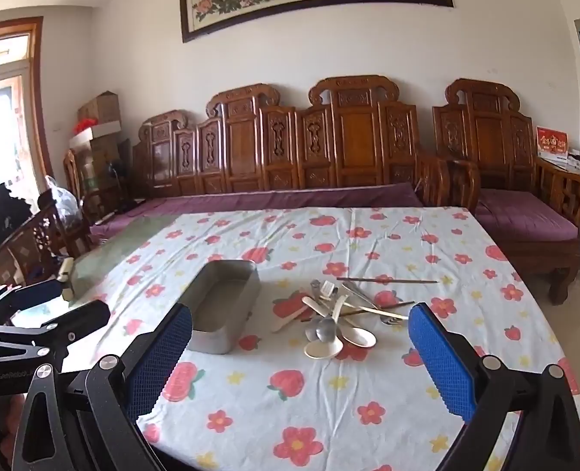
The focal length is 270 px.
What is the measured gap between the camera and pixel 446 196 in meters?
0.84

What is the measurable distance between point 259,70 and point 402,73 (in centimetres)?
88.3

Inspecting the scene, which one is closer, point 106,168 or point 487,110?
point 487,110

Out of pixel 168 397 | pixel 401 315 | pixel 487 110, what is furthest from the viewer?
pixel 487 110

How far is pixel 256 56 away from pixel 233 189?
2.952 feet

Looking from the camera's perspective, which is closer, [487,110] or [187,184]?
[487,110]

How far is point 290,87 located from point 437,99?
0.89 metres

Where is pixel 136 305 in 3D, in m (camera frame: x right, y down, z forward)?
(-0.359, 0.163, 0.531)

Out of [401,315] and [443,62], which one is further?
[443,62]

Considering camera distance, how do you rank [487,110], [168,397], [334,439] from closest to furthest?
[334,439] < [168,397] < [487,110]

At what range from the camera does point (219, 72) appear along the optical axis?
1.51 meters

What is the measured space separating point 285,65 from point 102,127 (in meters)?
1.51

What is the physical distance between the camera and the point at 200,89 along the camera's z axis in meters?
1.59

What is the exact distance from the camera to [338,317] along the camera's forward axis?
1.437 ft

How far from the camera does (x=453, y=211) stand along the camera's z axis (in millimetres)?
757

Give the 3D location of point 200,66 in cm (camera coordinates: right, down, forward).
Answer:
(-63.8, -117.9, 151.8)

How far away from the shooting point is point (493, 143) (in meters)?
1.14

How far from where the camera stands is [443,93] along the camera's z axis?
3.933ft

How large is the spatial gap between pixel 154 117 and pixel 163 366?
2.17 m

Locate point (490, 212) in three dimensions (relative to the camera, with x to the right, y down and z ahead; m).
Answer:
(0.821, -0.091, 0.861)

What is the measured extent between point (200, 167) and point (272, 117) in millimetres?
616

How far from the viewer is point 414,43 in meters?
1.12

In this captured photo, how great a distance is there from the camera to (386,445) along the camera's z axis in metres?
0.22
